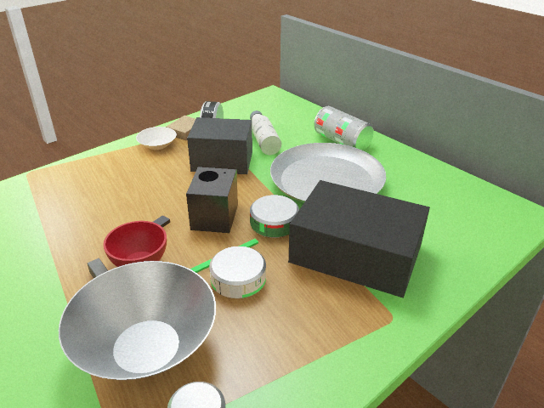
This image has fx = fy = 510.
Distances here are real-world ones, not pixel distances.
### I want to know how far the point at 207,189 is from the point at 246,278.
0.18 m

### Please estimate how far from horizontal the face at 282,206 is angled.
0°

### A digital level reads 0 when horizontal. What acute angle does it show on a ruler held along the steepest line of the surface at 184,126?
1°

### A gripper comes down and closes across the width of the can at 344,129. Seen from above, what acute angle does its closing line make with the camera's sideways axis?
42°

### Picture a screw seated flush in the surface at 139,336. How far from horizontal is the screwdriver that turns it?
90°

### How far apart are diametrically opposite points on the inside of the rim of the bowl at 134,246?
0.09 m

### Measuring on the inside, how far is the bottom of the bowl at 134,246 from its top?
0.04 m

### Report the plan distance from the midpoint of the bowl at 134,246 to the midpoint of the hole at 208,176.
0.17 m

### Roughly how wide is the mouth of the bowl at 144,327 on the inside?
0.19 m

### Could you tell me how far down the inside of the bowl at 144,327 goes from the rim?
0.06 m

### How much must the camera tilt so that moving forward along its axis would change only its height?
54°

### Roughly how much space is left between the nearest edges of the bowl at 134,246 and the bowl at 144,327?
0.03 m

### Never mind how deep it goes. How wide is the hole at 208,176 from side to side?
0.03 m

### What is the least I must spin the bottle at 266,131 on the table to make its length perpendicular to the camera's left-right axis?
15°

